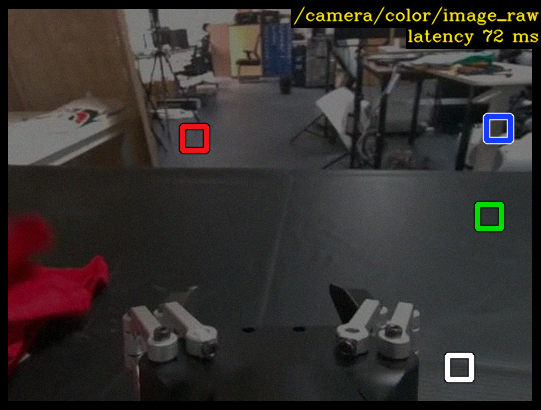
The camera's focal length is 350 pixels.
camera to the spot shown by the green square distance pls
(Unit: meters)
About 0.44 meters.
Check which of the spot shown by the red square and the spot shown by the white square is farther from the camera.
The spot shown by the red square, it's more distant.
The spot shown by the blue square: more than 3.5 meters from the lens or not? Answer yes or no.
no
